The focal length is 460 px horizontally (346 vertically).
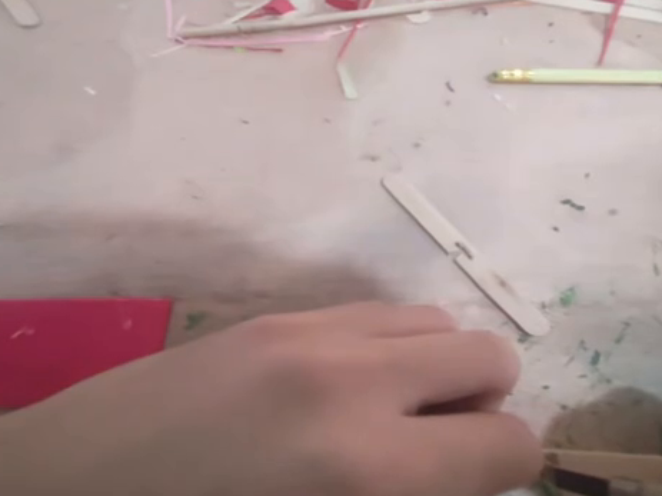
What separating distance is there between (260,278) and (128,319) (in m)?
0.045

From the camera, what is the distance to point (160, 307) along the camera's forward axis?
16.2cm

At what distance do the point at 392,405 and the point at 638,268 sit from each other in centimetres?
13.0

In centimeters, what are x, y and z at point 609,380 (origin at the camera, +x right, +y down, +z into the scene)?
(9.3, 5.8, 15.9)

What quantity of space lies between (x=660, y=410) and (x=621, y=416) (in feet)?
0.045

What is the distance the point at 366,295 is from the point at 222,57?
0.149 meters

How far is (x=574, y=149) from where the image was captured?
0.607ft

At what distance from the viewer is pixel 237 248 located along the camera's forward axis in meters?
0.170

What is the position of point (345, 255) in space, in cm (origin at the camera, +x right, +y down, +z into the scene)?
(0.5, 0.3, 16.9)

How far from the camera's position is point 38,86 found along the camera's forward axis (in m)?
0.188

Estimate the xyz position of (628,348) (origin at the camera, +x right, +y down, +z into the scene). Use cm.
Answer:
(10.3, 4.5, 16.2)

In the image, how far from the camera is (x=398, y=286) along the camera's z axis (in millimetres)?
167

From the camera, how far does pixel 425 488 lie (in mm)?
83

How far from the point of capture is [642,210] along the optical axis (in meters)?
0.178

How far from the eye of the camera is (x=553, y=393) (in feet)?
0.516

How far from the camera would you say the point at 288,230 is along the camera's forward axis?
6.76 inches
